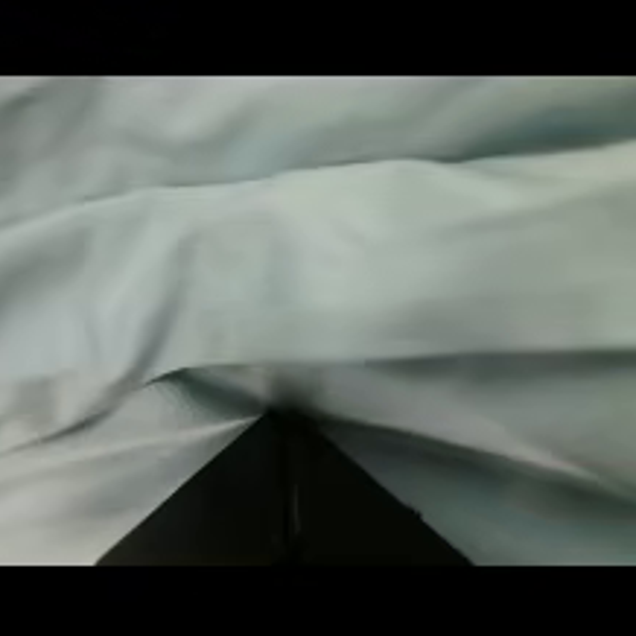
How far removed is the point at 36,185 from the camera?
14.4 centimetres

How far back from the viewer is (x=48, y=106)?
0.14 m

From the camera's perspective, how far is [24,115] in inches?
5.46

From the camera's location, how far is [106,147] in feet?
0.47

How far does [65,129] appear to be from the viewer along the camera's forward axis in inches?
5.61
